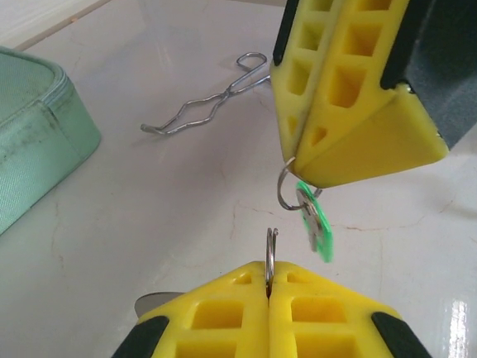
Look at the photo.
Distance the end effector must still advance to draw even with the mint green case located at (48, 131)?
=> 21.7 cm along the approach axis.
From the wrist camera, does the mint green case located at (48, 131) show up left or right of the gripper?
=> Confirmed: left.
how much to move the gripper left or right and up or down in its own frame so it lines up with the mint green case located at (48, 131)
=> You'd move 20.9 cm left and 3.7 cm down.
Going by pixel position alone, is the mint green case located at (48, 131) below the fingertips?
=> No.
